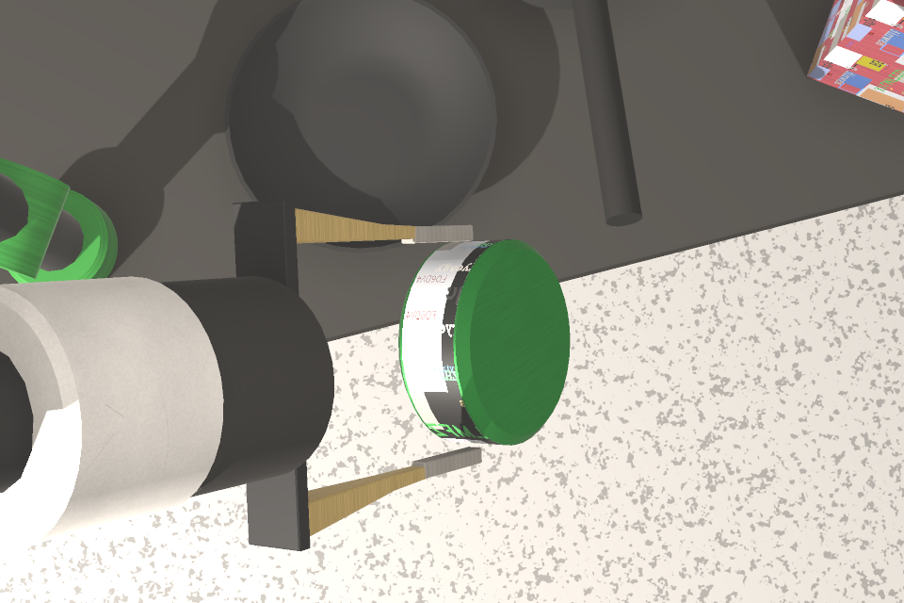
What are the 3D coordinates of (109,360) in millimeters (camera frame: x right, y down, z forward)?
(-91, 16, 362)

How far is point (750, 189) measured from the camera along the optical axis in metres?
0.922

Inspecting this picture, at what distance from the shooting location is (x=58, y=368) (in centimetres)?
35.1

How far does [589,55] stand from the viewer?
0.825 metres

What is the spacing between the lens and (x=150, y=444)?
14.59 inches

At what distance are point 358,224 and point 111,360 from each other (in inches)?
5.77

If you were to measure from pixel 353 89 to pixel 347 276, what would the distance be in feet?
0.419

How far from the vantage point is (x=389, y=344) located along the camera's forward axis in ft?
5.422

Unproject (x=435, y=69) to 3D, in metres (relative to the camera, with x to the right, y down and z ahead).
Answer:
(-0.011, -0.157, 0.918)

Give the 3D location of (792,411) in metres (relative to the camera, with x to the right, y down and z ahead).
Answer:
(0.413, 0.133, 1.645)

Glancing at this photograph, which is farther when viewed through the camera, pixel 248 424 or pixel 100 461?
pixel 248 424

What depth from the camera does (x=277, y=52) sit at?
35.78 inches

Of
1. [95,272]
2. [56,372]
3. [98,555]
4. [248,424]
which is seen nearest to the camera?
[56,372]

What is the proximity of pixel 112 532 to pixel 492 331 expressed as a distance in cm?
119.7

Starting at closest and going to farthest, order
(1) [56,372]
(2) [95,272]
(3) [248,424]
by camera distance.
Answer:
(1) [56,372] → (3) [248,424] → (2) [95,272]

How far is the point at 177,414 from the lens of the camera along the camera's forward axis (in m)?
0.377

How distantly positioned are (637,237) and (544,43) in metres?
0.148

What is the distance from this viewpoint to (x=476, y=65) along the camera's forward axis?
0.896 m

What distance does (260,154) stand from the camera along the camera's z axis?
905 mm

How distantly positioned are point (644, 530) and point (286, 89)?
35.15 inches

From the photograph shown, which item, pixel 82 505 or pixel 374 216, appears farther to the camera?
pixel 374 216

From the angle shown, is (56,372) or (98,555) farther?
(98,555)

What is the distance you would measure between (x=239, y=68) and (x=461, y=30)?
148 mm
